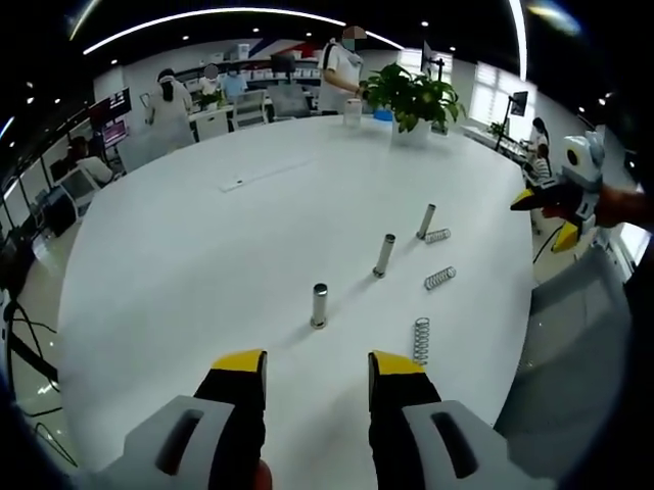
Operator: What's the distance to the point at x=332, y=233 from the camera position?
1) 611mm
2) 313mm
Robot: 2
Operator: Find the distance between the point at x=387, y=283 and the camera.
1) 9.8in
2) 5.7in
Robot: 1
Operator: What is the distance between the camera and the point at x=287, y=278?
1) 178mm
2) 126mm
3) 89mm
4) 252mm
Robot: 4
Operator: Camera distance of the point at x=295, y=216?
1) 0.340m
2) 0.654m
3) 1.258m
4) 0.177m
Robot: 1
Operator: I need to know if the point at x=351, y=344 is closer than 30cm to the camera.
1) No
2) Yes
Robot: 2
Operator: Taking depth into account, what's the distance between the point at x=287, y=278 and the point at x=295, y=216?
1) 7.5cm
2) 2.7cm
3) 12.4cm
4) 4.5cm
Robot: 3
